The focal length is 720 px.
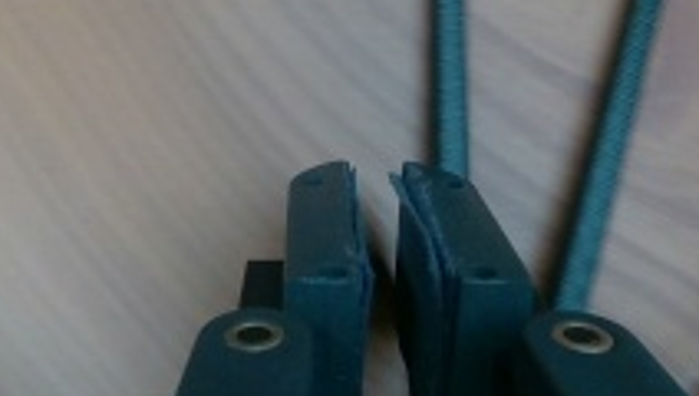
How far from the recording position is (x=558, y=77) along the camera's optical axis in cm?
12.5

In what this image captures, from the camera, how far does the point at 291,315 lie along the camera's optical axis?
7.5 cm

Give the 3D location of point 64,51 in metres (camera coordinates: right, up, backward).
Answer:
(-0.046, 0.023, -0.112)

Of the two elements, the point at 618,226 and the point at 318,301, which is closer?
the point at 318,301

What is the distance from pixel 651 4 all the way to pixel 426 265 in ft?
0.25

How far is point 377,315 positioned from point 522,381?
2.9cm

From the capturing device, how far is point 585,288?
0.385ft

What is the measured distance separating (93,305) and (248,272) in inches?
1.19

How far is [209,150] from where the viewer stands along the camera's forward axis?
11.3cm

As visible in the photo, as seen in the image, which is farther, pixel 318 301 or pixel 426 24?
pixel 426 24

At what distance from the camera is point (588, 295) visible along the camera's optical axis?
11.8cm

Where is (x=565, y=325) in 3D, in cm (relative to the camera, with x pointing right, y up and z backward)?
(2.2, -1.3, -7.4)

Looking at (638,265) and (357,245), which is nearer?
(357,245)

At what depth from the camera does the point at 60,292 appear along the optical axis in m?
0.11

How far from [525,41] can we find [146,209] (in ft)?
0.23

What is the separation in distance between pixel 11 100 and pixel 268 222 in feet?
0.15

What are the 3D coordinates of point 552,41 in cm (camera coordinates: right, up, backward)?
(3.5, 2.7, -12.6)

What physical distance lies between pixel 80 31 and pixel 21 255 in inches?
1.45

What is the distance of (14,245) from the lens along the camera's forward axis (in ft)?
0.35

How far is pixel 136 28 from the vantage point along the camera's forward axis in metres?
0.12

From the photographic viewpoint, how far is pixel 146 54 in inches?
4.49
